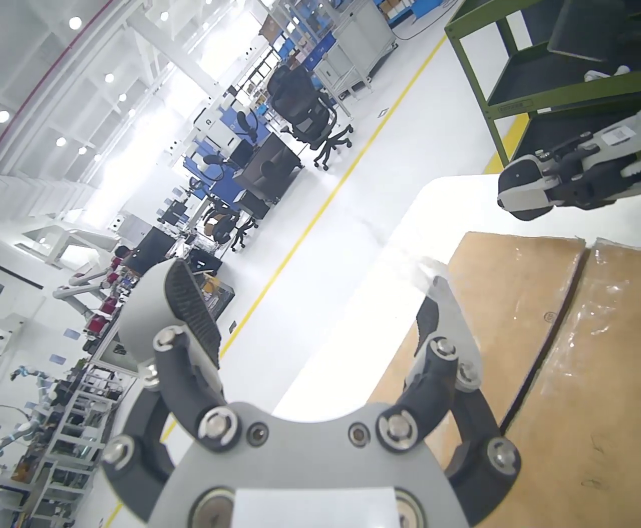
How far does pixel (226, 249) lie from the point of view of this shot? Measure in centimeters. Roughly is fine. About 417 cm
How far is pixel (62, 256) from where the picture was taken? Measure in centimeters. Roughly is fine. About 534 cm
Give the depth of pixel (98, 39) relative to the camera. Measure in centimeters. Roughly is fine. About 355 cm
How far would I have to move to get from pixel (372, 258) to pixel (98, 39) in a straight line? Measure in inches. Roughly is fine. About 233 in
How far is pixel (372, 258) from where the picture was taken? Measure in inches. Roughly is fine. About 61 in
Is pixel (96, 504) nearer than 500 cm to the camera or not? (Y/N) Y
